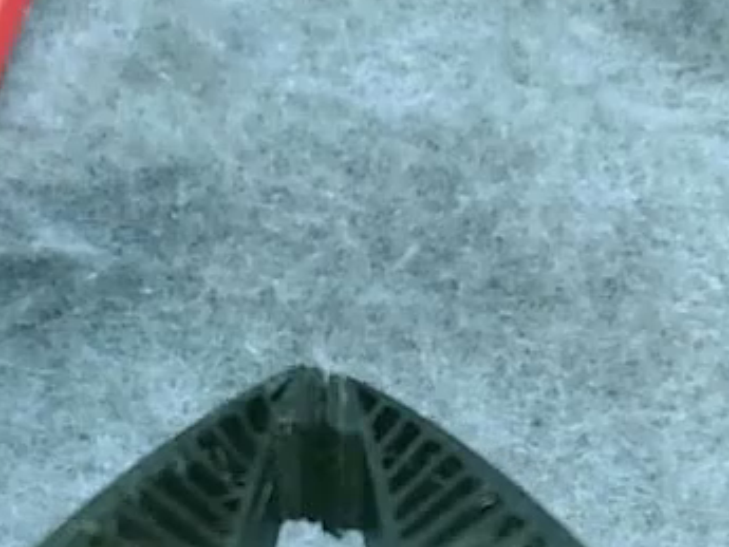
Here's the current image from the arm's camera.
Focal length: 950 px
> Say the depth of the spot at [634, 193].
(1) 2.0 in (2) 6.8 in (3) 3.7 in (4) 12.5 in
(2) 6.8 in
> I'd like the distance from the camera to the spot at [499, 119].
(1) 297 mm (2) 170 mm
(2) 170 mm
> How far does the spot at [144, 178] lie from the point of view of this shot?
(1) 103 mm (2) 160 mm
(2) 160 mm
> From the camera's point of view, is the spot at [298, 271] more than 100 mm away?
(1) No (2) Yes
(2) Yes
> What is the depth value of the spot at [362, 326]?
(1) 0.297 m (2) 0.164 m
(2) 0.164 m
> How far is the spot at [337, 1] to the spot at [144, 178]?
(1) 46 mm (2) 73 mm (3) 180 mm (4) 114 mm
(1) 46 mm
